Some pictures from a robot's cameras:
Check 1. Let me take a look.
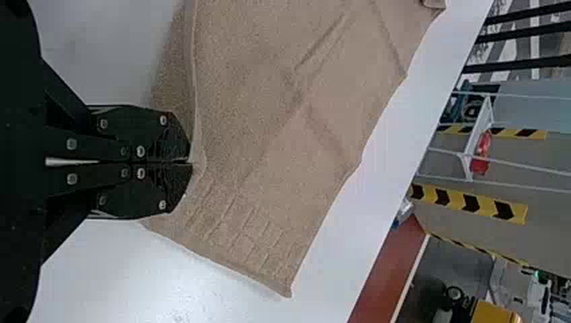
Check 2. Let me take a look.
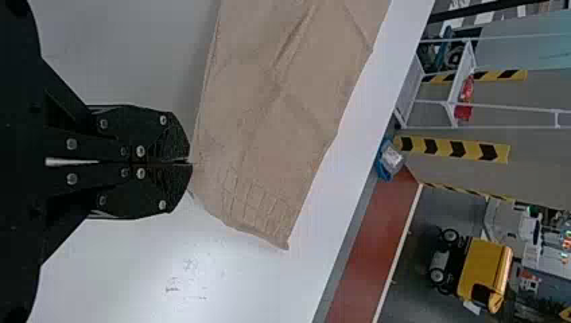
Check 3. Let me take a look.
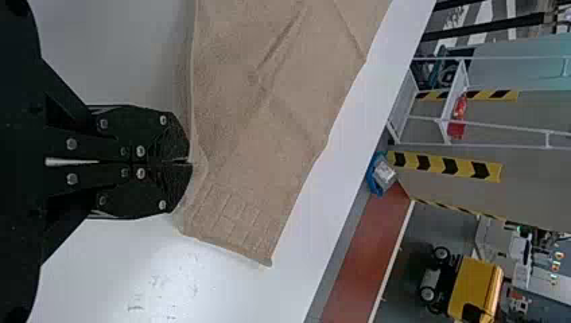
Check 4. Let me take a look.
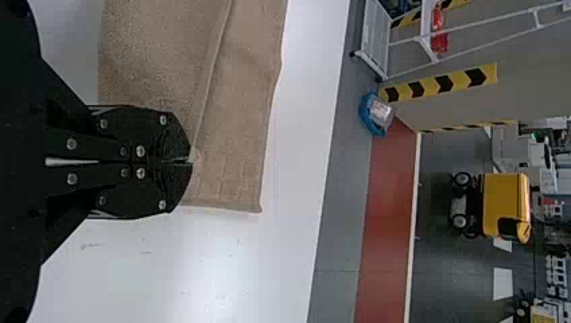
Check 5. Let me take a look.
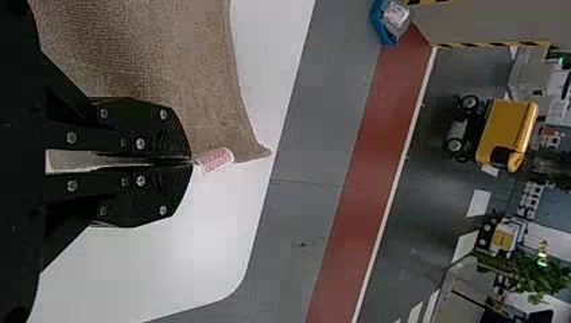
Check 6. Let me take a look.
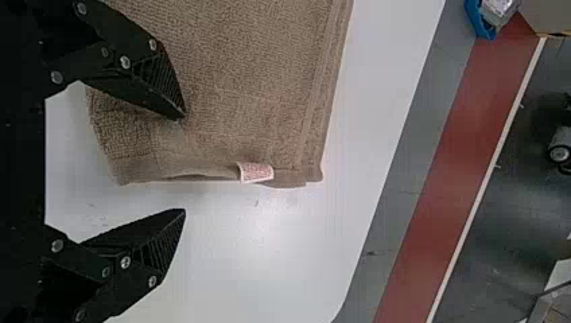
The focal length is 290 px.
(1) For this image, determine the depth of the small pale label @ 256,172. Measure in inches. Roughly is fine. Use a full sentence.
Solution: The small pale label @ 256,172 has a depth from the camera of 8 in.
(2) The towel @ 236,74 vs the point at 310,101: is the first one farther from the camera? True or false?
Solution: False.
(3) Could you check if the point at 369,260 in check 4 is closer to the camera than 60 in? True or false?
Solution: False.
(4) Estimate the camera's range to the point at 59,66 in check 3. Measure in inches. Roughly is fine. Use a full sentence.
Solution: The point at 59,66 in check 3 appears at a camera distance of 10 in.
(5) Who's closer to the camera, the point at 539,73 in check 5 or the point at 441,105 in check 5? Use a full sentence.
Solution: From the camera's viewpoint, the closer of the point at 539,73 in check 5 and the point at 441,105 in check 5 is the point at 441,105 in check 5.
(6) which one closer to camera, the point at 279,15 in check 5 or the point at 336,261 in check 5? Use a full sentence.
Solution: Comparing the point at 279,15 in check 5 with the point at 336,261 in check 5, the nearer to the camera is the point at 279,15 in check 5.
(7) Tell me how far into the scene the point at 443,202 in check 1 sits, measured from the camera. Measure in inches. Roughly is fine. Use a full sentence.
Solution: From the look of it, the point at 443,202 in check 1 is 84 in from the camera.
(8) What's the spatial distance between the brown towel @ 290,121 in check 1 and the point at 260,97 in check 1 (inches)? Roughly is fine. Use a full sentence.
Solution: The Euclidean distance from the brown towel @ 290,121 in check 1 to the point at 260,97 in check 1 measures 2 in.
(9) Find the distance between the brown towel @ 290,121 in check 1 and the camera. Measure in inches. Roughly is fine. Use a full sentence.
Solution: The brown towel @ 290,121 in check 1 is at a depth of 14 in.
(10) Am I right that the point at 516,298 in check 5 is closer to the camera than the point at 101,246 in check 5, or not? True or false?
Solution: False.
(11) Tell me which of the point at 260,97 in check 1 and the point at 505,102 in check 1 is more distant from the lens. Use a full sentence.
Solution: Comparing the point at 260,97 in check 1 with the point at 505,102 in check 1, the object at greater depth is the point at 505,102 in check 1.
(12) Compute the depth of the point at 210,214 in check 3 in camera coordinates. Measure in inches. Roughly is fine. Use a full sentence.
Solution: Seen from the camera, the point at 210,214 in check 3 lies at a depth of 14 in.
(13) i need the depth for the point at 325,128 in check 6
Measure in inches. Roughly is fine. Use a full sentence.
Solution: The depth of the point at 325,128 in check 6 is 10 in.
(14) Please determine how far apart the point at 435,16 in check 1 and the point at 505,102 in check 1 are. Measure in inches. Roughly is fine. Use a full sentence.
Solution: The 3D distance between the point at 435,16 in check 1 and the point at 505,102 in check 1 comes to 94 in.
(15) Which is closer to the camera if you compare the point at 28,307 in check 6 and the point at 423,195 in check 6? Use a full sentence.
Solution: Of the two, the point at 28,307 in check 6 and the point at 423,195 in check 6, the one nearest the camera is the point at 28,307 in check 6.
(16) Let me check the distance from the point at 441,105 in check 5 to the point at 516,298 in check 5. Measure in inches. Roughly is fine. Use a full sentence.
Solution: The point at 441,105 in check 5 and the point at 516,298 in check 5 are 281 in apart.
